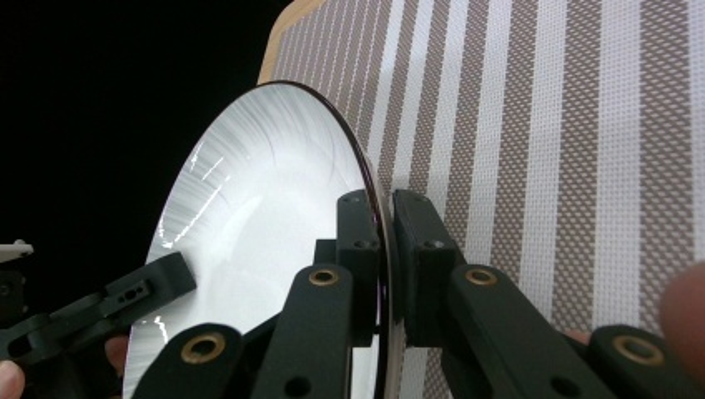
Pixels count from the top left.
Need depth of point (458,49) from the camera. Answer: The camera is 18 cm from point (458,49).
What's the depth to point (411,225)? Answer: Maybe 9 cm.
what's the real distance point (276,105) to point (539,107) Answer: Somewhere around 11 cm.
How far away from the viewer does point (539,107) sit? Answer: Somewhere near 14 cm.
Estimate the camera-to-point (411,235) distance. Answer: It's 8 cm away.
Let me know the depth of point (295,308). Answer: Close to 6 cm.
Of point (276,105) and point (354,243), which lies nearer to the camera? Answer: Point (354,243) is closer.
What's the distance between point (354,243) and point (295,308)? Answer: ~2 cm
